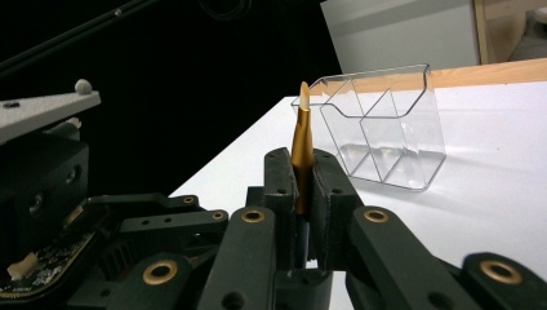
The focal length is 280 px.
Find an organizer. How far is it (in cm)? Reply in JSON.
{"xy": [374, 150], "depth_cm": 26.7}
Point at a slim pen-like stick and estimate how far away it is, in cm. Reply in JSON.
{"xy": [302, 145], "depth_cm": 9.9}
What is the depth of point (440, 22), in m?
1.212
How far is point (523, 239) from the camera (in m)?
0.191
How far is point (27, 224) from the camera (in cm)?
10.2
